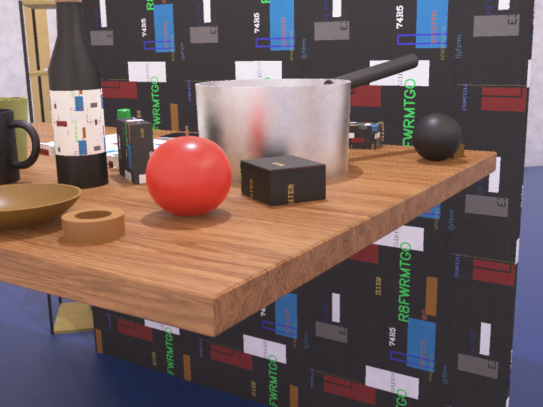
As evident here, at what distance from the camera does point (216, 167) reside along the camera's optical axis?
635mm

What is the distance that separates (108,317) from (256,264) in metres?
1.341

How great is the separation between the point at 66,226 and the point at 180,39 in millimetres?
952

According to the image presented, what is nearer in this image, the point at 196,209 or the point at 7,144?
the point at 196,209

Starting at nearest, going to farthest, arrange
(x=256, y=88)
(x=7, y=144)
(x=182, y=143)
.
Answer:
(x=182, y=143)
(x=256, y=88)
(x=7, y=144)

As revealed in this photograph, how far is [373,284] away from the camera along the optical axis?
1323 millimetres

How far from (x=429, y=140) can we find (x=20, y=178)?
0.540 meters

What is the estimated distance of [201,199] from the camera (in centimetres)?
63.3

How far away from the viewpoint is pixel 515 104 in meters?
1.113

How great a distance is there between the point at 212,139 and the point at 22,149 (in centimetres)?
30.2

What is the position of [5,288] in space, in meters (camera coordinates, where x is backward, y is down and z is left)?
(-2.316, 0.290, 0.906)

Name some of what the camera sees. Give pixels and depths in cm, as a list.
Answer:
- pot (286,116): 79.2 cm
- bottle (77,102): 78.4 cm
- box (283,180): 69.9 cm

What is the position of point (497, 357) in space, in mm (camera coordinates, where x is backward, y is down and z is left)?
(-1216, 274, -404)

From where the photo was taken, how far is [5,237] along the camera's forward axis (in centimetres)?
60.1

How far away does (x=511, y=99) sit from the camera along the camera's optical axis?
1.115 metres

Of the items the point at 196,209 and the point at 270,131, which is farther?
the point at 270,131

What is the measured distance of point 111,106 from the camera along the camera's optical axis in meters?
1.607

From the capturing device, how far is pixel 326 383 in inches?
56.31
